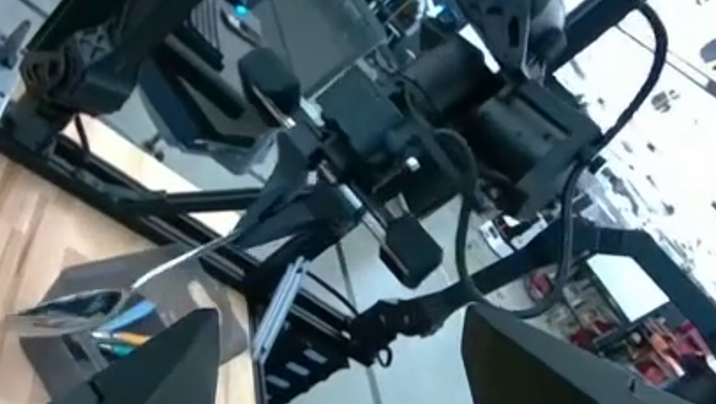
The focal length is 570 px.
Prompt: Relative to the point at <589, 129>, how far back does the point at <20, 97> sit, in millimetres?
Response: 220

Prompt: Along the viewing direction, how far away is the point at <279, 231>, in millimetres?
Response: 379

Prompt: Depth estimate for the point at <544, 346>, please. [millimetres]
Response: 88

Prompt: I'd like the distance from the camera to the point at <417, 78>. [millimetres]
Response: 389

Prompt: What is the direct line distance between the point at <706, 25> and the point at <417, 78>, in millimetres?
Response: 4654

Prompt: Which is the closer of the two, the point at <187, 374> or the point at <706, 25>?
Response: point at <187, 374>

